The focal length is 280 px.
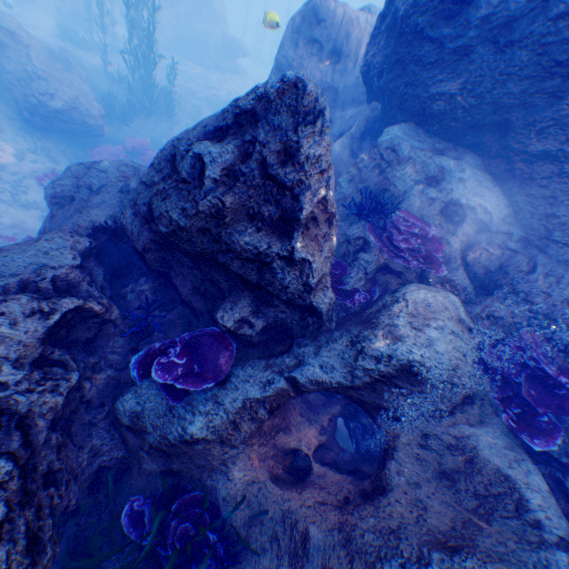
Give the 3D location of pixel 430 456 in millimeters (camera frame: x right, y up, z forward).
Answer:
(1986, -2336, 3863)

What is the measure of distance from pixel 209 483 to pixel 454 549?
2869 millimetres

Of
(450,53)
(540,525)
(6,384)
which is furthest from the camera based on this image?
(450,53)

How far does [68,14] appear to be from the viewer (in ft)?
73.5

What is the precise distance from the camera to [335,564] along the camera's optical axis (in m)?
3.12

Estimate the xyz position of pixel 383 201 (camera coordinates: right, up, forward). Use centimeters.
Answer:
(191, 160, 549)

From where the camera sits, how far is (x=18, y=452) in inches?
97.7

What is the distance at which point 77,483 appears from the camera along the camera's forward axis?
132 inches

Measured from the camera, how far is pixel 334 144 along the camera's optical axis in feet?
25.6

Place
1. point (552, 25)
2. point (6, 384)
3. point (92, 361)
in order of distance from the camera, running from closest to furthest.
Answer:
point (6, 384), point (92, 361), point (552, 25)

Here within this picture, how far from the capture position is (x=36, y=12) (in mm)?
22219

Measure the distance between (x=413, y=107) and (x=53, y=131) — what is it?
50.6 feet

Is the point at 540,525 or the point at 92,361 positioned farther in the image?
the point at 92,361

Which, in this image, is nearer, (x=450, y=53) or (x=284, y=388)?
(x=284, y=388)

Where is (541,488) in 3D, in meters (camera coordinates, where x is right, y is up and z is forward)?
(3.08, -2.44, 3.40)

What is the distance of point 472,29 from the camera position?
503 cm

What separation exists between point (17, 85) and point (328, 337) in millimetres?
17678

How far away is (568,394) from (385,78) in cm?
722

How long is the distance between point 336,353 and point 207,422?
1883 millimetres

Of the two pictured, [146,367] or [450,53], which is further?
[450,53]

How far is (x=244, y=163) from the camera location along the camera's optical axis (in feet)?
10.6

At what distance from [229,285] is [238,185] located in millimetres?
1469

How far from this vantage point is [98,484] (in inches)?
149
